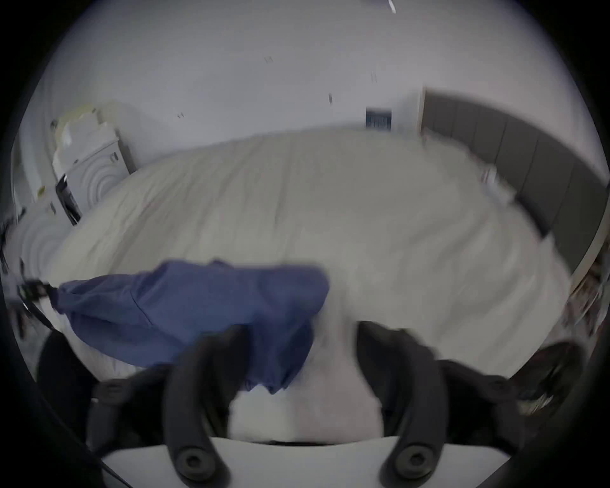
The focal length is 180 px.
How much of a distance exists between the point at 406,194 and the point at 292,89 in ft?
3.171

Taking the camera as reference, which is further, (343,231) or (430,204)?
(430,204)

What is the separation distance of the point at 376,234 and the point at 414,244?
64mm

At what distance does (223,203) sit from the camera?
35.3cm

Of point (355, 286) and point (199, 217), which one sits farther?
point (199, 217)

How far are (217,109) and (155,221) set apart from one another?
0.964 m

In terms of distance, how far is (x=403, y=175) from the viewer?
40.4 cm

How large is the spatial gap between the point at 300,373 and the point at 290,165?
470 mm

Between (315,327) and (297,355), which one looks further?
(315,327)

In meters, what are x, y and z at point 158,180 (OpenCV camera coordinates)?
(-0.591, -0.259, 0.543)

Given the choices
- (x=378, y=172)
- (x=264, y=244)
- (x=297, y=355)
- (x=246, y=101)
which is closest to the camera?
(x=297, y=355)

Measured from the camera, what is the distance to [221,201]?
0.358 meters

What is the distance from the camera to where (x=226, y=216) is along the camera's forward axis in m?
0.319

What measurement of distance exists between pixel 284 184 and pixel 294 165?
113 mm

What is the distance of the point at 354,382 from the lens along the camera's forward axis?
5.37 inches

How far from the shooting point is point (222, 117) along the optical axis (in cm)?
88.2

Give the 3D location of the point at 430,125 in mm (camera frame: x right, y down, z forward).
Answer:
(726, -693, 730)

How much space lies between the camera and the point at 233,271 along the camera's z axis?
232mm

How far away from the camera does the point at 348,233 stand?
0.274 m

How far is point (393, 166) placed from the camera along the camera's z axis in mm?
441

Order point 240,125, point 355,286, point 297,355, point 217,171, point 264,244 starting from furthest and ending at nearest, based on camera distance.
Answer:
point 240,125, point 217,171, point 264,244, point 355,286, point 297,355

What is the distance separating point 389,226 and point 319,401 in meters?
0.267

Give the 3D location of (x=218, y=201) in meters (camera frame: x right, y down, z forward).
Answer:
(-0.190, -0.094, 0.360)
